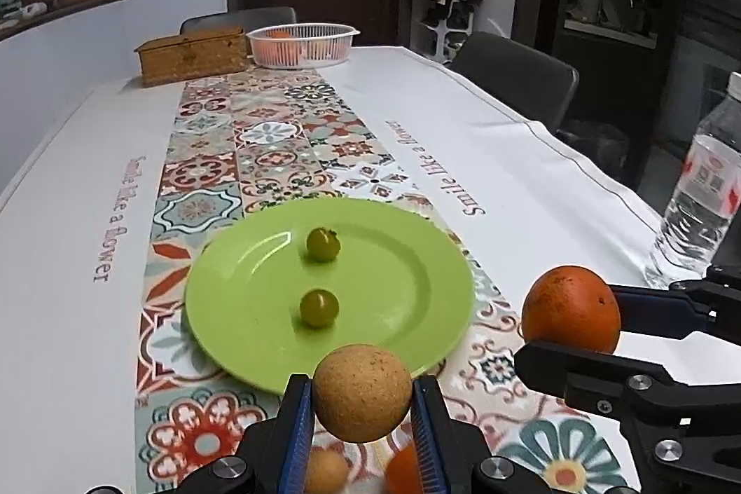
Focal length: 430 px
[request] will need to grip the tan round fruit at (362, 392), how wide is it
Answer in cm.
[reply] About 2.6 centimeters.
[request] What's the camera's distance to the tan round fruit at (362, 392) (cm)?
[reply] Estimated at 10.7 centimeters.
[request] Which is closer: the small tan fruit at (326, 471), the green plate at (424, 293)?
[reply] That would be the small tan fruit.
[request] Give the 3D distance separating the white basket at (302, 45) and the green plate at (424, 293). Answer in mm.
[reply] Around 759 millimeters, point to point.
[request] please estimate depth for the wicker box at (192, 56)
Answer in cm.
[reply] Somewhere near 82.4 centimeters.
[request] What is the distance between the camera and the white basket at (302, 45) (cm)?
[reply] About 84.8 centimeters from the camera.
